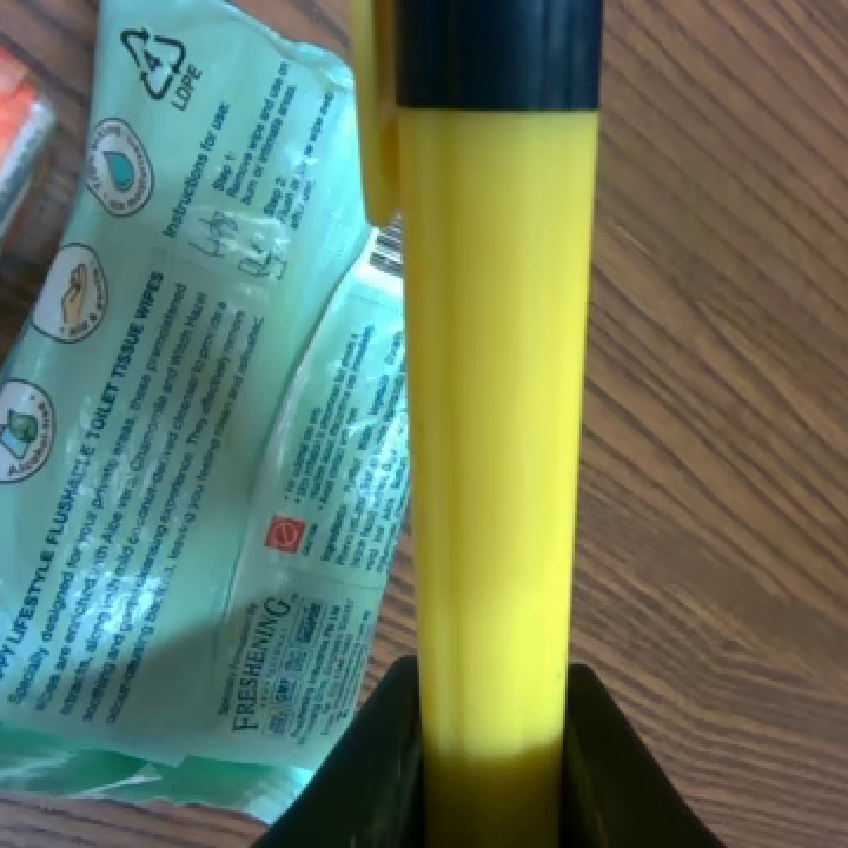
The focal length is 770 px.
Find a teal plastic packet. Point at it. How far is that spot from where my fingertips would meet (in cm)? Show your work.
Where the fingertips would meet: pixel (502, 702), depth ~ 9.5 cm
Teal plastic packet: pixel (116, 620), depth ~ 10.5 cm
Forward = object depth - fingertip depth = 10.5 - 9.5 = 1.0 cm
Right of the fingertips ~ -5.3 cm
Down from the fingertips ~ -0.7 cm
Straight-line distance = sqrt(forward**2 + right**2 + down**2) = sqrt(1.0**2 + (-5.3)**2 + (-0.7)**2) = 5.4 cm
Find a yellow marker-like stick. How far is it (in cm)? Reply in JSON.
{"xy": [477, 69], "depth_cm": 5.0}
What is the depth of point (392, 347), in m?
0.131
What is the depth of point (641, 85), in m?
0.183
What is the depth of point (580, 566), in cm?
18.1
